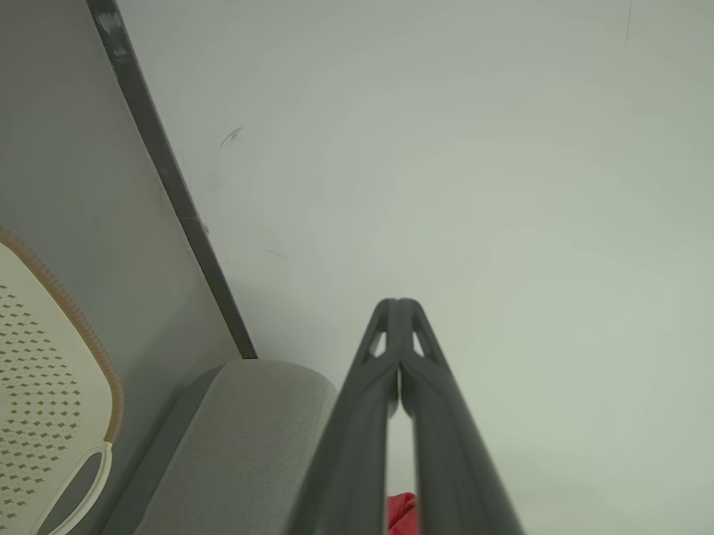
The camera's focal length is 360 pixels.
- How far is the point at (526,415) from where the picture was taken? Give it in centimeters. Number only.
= 110.5
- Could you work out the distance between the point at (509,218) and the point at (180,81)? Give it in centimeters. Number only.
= 71.7
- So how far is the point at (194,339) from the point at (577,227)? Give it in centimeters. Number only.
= 94.0
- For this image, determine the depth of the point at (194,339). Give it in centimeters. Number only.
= 92.1
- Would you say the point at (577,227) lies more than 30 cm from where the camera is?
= yes
